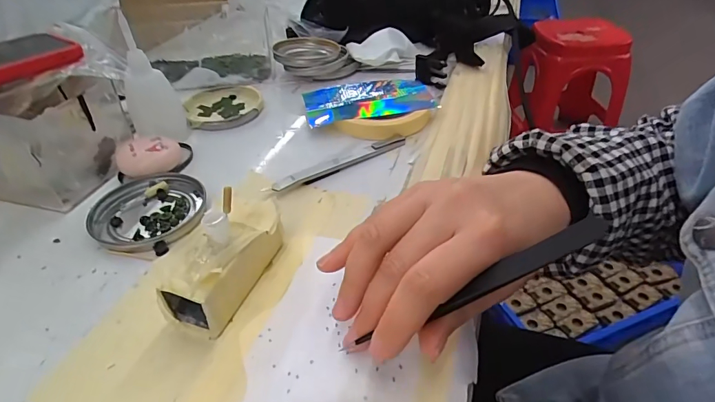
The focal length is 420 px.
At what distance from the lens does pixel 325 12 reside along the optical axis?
66.3 centimetres

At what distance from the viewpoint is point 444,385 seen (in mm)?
202

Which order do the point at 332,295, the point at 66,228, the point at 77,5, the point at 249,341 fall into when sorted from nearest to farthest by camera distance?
the point at 249,341 → the point at 332,295 → the point at 66,228 → the point at 77,5

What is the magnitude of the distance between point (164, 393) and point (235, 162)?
0.913 ft

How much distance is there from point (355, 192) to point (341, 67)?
221 millimetres

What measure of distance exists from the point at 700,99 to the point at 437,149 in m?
0.179

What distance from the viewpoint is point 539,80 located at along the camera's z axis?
1591 mm

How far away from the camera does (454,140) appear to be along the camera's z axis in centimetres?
36.2

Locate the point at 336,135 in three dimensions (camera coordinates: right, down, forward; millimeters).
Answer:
(-19, -60, 384)

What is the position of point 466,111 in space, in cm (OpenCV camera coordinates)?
(10.5, -8.6, 39.9)

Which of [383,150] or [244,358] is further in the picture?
[383,150]

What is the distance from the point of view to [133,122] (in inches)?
14.84

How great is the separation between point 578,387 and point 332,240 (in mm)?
261

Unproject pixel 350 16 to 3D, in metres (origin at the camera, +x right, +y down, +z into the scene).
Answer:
(-0.011, -0.293, 0.663)

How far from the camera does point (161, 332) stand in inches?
9.07

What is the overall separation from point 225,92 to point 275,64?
2.64 inches

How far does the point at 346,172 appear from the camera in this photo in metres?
0.342

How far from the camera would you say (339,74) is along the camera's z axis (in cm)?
48.9

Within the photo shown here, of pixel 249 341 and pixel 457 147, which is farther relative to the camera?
pixel 457 147

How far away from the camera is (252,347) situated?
221 millimetres

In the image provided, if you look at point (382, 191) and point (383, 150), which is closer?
point (382, 191)

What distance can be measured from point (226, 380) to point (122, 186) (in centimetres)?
19.8

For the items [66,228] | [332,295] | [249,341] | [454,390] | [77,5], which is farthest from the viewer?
[77,5]
